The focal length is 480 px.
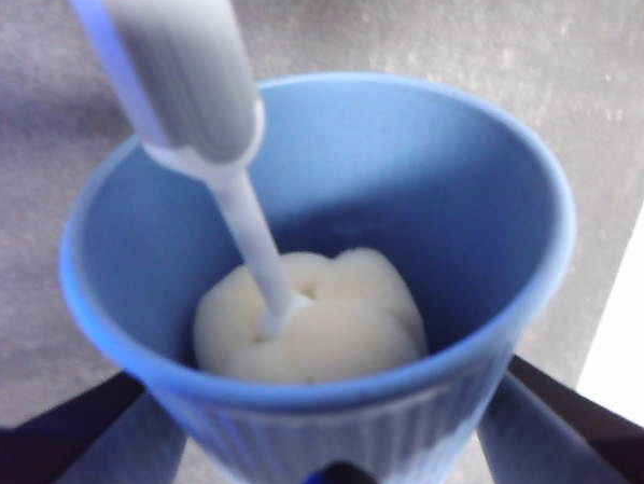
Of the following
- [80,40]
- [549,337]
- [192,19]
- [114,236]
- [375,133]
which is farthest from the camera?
[549,337]

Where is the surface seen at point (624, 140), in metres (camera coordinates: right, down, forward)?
(0.311, -0.104, 0.495)

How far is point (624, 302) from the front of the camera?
0.659 m

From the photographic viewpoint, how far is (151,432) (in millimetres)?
98

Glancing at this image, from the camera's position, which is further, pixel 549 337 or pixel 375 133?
pixel 549 337

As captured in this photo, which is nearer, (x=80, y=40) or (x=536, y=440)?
(x=536, y=440)

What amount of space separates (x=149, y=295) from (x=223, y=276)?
0.090 feet

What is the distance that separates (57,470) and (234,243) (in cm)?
6.0

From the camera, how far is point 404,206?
11.5 cm

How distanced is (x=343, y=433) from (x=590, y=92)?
426mm

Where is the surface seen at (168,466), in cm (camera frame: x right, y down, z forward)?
(-3.4, 4.9, 10.7)

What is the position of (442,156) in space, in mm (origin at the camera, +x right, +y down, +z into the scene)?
(25, -18, 102)

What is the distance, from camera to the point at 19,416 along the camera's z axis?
0.165 metres

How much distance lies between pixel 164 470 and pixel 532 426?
76 mm

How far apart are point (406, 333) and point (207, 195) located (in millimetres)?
53

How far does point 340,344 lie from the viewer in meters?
0.094

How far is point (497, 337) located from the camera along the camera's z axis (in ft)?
0.194

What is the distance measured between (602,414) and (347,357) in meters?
0.047

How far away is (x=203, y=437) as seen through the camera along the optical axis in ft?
0.240

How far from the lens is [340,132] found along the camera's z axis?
0.109m

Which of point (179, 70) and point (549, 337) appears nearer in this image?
point (179, 70)

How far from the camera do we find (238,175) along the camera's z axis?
8.1 cm

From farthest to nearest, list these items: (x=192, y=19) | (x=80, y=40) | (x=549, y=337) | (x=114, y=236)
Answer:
(x=549, y=337)
(x=80, y=40)
(x=114, y=236)
(x=192, y=19)
